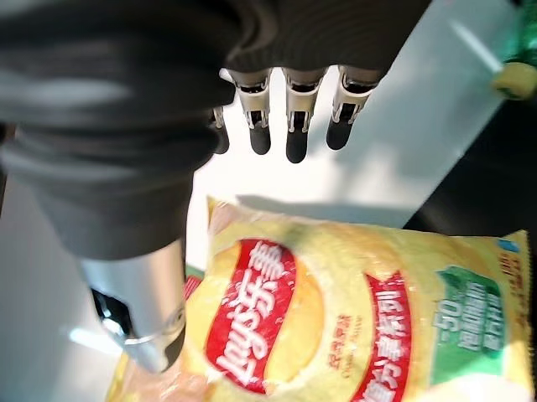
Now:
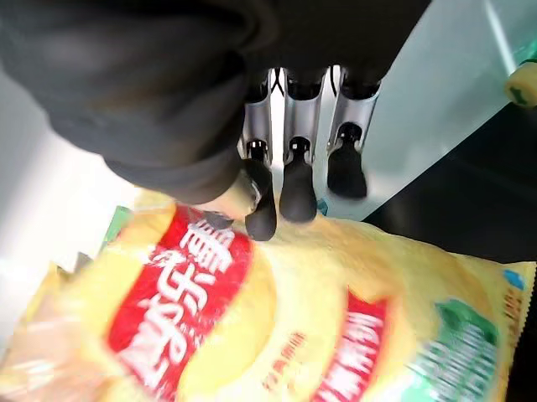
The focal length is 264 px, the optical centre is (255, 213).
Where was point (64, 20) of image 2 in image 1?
on the gripper
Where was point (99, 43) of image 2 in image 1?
on the gripper
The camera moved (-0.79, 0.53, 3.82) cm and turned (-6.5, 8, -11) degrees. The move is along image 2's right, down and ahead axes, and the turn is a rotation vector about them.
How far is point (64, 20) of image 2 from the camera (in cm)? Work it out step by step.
Same point in image 1: it moves with the camera, so can't triangulate
Depth ≈ 3.3 cm
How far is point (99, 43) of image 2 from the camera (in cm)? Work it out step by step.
Same point in image 1: it moves with the camera, so can't triangulate
Depth ≈ 3.6 cm
